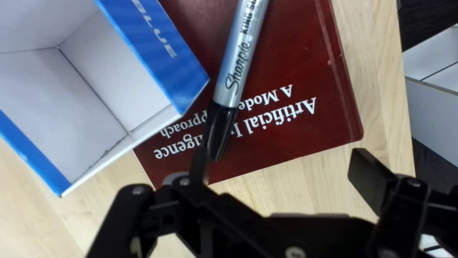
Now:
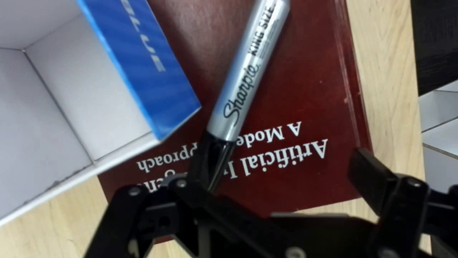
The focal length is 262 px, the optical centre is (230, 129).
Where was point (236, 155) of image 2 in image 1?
[240, 117]
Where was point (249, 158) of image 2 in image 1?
[251, 119]
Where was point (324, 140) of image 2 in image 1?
[313, 98]
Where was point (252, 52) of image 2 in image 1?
[244, 31]
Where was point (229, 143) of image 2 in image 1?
[232, 109]
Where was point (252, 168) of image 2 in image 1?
[254, 127]
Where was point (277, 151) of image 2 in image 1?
[273, 111]
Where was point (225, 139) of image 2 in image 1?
[229, 106]
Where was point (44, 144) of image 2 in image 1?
[88, 123]
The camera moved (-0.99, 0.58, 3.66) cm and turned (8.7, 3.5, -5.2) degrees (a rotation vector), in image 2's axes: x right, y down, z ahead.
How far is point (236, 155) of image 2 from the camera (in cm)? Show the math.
Same point in image 1: (240, 117)
Lens distortion: small
Without the rotation = (240, 117) rotated by (-8.7, -3.5, 5.2) degrees = (223, 157)
Disparity in x = 223 - 236 = -13 px
Pixels from centre = 223 - 230 = -7 px
Depth = (focal length * move right - pixels from centre * move ahead) / disparity = (262 * (-0.99) - (-7) * 3.66) / (-13) = (-259.38 - (-25.62)) / (-13) = -233.76 / (-13) = 18.0 cm
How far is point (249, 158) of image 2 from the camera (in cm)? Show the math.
Same point in image 1: (251, 119)
Lens distortion: small
Without the rotation = (251, 119) rotated by (-8.7, -3.5, 5.2) degrees = (234, 160)
Disparity in x = 234 - 249 = -15 px
Pixels from centre = 234 - 230 = 4 px
Depth = (focal length * move right - pixels from centre * move ahead) / disparity = (262 * (-0.99) - 4 * 3.66) / (-15) = (-259.38 - 14.64) / (-15) = -274.02 / (-15) = 18.3 cm
